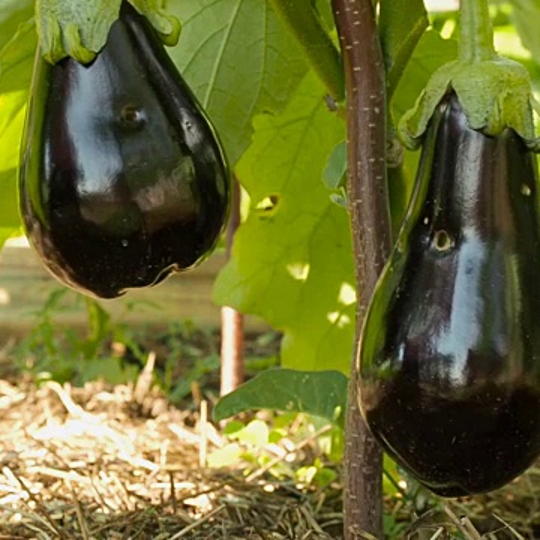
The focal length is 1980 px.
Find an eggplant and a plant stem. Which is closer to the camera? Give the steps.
Eggplant: at (465, 318), depth ≈ 75.2 cm
Plant stem: at (231, 315), depth ≈ 122.5 cm
Compare the depths: 75.2 < 122.5
Answer: eggplant
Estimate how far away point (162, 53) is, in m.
0.778
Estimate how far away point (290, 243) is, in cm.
107.1
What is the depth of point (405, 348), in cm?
75.9
